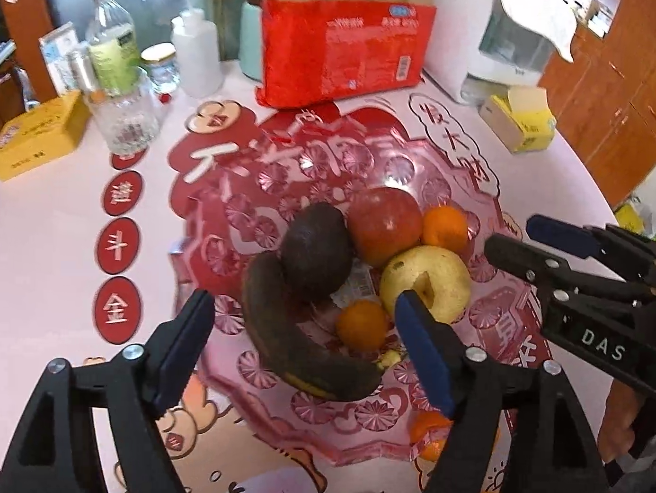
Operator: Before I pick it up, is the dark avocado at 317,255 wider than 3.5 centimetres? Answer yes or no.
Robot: Yes.
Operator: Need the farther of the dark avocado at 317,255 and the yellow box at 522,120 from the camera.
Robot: The yellow box.
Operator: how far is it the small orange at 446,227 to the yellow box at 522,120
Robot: 32.5 centimetres.
